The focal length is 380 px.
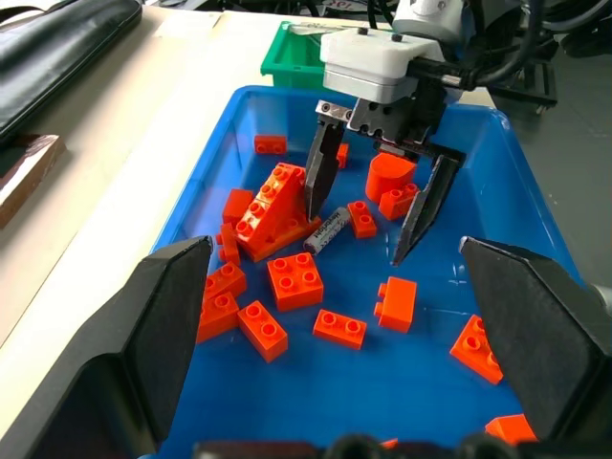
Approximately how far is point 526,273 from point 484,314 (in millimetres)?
22

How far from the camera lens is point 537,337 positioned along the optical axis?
2.79 inches

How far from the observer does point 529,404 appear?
7.3 centimetres

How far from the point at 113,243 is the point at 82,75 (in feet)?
0.865

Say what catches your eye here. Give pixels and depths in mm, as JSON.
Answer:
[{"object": "slim grey battery", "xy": [328, 230], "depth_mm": 262}, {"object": "large orange sloped brick", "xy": [273, 209], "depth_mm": 247}]

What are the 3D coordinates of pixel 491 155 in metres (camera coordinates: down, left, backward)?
(-0.062, -0.144, -0.291)

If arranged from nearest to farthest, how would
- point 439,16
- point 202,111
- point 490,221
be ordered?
point 439,16, point 490,221, point 202,111

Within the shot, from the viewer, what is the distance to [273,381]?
0.672ft

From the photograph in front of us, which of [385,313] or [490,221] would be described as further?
[490,221]

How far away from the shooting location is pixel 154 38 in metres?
0.500

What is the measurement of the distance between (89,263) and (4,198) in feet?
0.285

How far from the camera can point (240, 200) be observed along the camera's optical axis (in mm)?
274

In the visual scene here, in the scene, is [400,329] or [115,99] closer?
[400,329]

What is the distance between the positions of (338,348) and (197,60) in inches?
16.07

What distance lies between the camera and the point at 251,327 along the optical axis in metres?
0.207

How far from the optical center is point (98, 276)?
0.828ft

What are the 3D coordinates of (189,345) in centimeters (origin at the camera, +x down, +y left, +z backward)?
(2.5, 2.6, -8.4)

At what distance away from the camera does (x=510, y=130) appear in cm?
28.3
